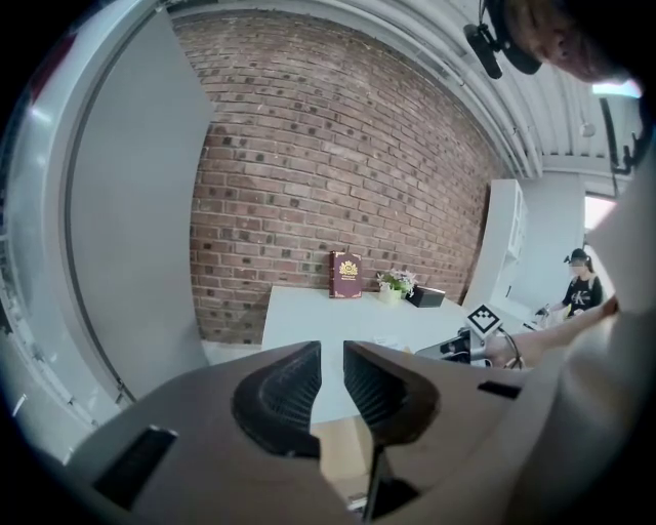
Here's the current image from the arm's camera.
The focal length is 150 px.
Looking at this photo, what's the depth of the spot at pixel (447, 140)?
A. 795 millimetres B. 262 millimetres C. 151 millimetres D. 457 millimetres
A. 795 millimetres
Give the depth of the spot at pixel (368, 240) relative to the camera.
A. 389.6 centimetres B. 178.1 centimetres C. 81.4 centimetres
C. 81.4 centimetres
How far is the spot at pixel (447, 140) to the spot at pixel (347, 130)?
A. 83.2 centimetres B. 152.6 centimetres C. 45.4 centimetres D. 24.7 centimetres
A. 83.2 centimetres
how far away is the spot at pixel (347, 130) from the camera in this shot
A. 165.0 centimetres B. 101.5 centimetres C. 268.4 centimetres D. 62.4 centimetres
D. 62.4 centimetres
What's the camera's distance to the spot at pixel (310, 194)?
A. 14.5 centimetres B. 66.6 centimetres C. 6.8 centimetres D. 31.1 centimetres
B. 66.6 centimetres
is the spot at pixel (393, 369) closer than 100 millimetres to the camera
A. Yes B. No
A. Yes
